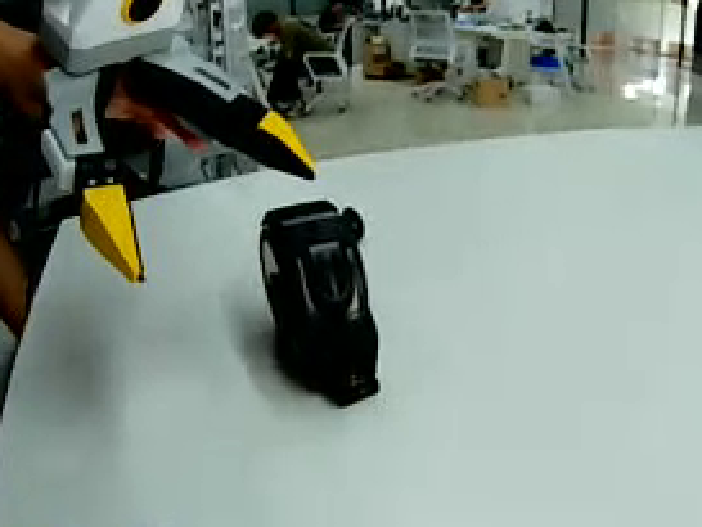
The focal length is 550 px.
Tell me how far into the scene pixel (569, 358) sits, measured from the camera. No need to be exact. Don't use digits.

Two hundred ninety-four millimetres.

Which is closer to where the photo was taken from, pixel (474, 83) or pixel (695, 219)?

Pixel (695, 219).

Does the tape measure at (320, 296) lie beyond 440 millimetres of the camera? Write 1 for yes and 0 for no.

0

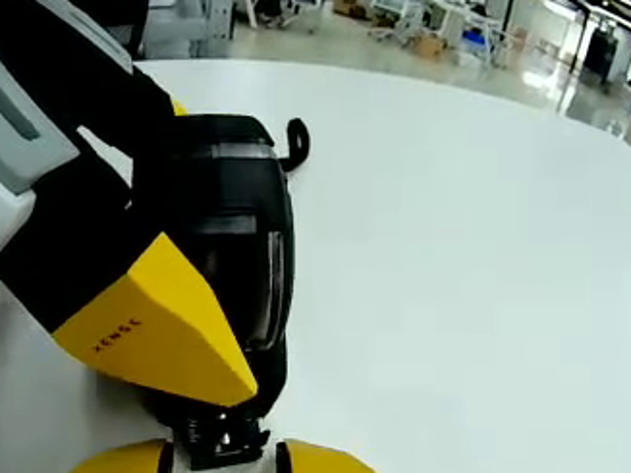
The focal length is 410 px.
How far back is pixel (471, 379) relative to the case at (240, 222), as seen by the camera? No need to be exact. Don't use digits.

Eighty-three millimetres.

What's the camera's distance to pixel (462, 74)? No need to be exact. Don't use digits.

Three thousand nine hundred four millimetres.

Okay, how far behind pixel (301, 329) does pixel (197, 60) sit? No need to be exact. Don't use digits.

Two hundred eighty-seven millimetres.

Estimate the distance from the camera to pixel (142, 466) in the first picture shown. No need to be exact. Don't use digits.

Two hundred forty-eight millimetres.

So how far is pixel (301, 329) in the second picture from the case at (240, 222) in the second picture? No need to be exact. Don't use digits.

One hundred one millimetres.

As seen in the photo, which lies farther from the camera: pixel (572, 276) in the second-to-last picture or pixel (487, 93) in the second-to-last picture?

Pixel (487, 93) in the second-to-last picture.

